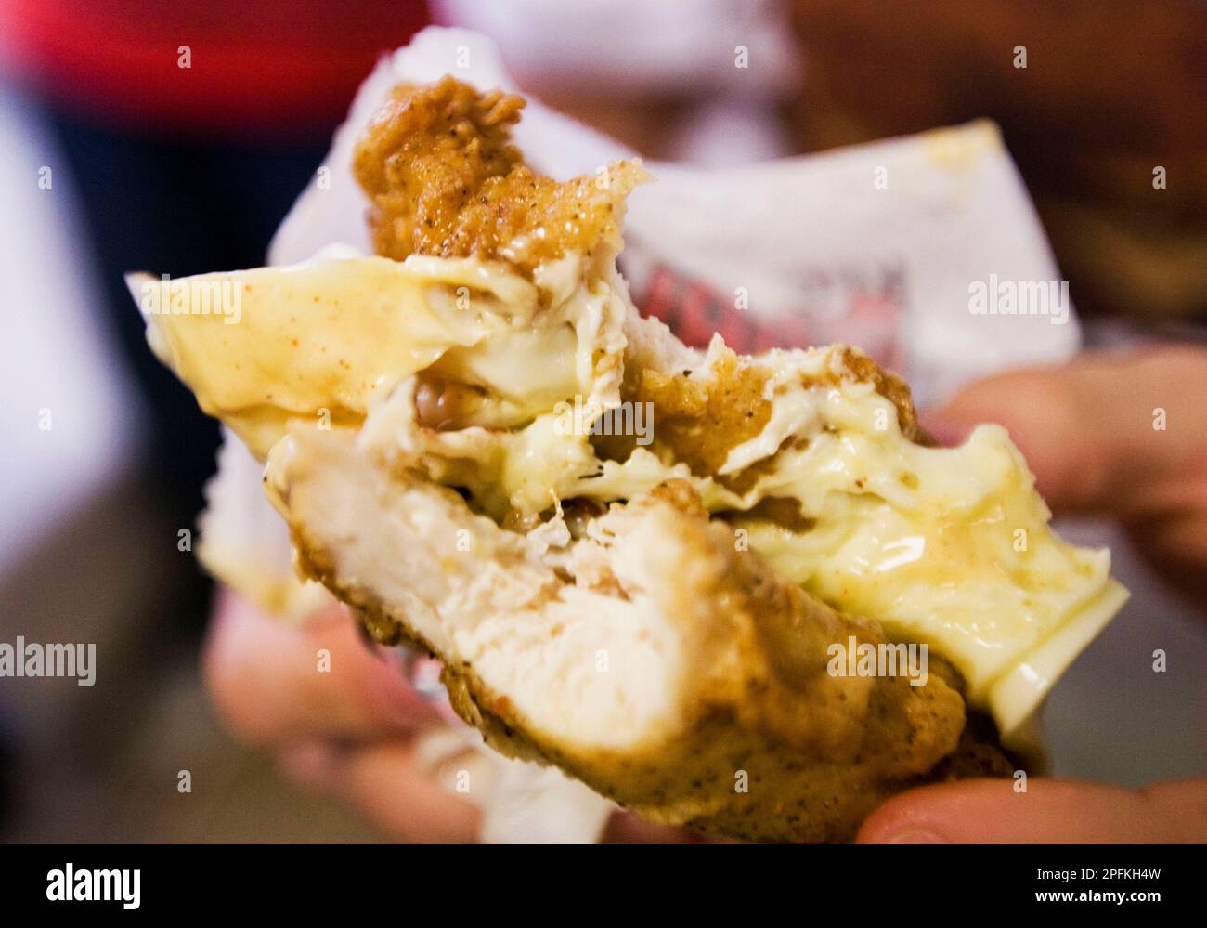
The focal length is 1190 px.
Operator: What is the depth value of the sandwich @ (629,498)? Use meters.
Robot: 0.137
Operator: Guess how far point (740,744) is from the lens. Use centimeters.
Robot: 12.2
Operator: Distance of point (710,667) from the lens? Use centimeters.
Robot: 11.7
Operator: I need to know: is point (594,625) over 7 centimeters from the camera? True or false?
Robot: true
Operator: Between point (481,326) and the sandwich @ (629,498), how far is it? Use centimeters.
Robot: 2.6
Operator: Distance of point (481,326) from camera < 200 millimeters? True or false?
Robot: true
